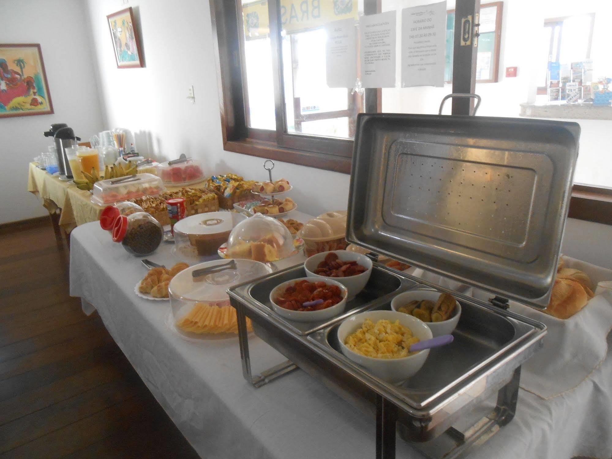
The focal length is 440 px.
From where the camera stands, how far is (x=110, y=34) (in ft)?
10.6

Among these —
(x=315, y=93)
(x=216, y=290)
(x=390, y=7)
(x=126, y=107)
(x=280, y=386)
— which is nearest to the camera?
(x=280, y=386)

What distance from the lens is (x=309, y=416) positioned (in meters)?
0.66

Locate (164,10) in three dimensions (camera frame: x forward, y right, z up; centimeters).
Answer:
(239, -77, 120)

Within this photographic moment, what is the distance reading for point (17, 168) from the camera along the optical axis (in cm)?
360

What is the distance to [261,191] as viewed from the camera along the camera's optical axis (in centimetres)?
165

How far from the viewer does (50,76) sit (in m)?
3.60

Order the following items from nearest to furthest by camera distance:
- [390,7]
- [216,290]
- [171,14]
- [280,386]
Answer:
[280,386] → [216,290] → [390,7] → [171,14]

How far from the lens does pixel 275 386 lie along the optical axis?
73cm

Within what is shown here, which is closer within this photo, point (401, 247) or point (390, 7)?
point (401, 247)

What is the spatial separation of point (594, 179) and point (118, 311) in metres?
1.62

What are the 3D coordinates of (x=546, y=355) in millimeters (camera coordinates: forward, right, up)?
(688, 379, -198)

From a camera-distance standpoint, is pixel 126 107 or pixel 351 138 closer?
pixel 351 138

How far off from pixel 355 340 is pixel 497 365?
0.60ft

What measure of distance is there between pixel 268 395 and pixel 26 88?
12.5 ft

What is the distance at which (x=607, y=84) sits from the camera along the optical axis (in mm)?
1540

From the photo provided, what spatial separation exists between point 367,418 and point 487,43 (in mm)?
1836

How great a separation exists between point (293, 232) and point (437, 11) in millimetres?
739

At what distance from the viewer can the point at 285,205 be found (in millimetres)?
1574

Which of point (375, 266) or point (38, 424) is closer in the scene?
point (375, 266)

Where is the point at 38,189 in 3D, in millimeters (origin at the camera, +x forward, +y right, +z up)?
(2926, -1787, 268)

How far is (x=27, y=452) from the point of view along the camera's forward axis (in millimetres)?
1332

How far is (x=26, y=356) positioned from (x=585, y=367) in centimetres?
200
